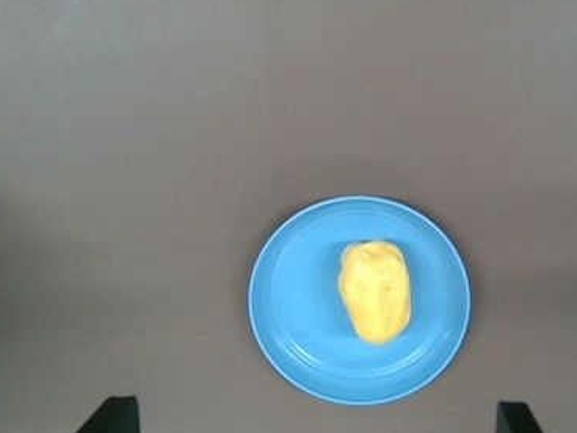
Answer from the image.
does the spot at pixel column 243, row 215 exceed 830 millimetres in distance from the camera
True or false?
False.

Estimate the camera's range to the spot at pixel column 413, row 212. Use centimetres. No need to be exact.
I'd say 51 centimetres.

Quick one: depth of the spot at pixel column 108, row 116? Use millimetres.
Around 556 millimetres.

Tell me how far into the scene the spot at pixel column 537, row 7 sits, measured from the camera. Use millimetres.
Roughly 481 millimetres from the viewpoint.

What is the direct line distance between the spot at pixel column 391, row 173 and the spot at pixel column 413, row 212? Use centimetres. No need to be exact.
~4 centimetres

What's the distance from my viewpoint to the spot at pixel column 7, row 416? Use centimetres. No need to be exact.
64 centimetres, roughly.

